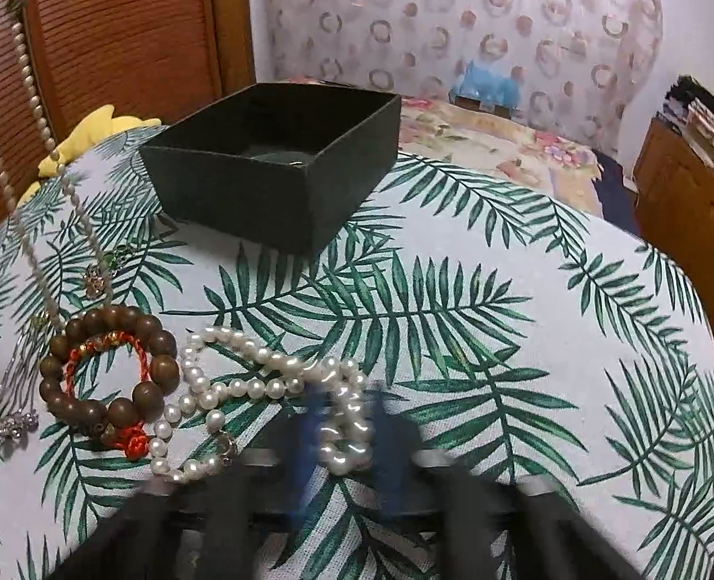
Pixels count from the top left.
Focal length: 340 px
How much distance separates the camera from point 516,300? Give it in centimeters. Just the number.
16.3
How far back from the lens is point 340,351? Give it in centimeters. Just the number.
14.4
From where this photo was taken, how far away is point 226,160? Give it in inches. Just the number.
5.8
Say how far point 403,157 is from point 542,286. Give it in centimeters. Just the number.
15.2
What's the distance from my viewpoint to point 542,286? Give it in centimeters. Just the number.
17.0
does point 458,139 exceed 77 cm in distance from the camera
yes
